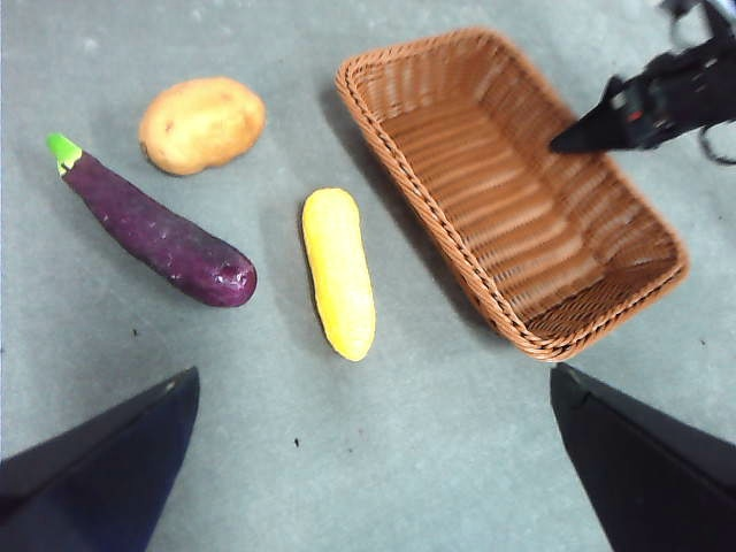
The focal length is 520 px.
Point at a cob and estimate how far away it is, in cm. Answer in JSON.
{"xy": [339, 273], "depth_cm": 36.0}
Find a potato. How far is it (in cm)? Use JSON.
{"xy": [201, 125], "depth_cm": 36.8}
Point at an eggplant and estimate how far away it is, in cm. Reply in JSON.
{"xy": [155, 230], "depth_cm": 33.5}
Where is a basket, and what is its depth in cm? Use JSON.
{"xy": [495, 196], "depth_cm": 48.7}
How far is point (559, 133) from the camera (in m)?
0.482
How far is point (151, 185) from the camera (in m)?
0.389
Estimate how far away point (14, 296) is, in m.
0.322
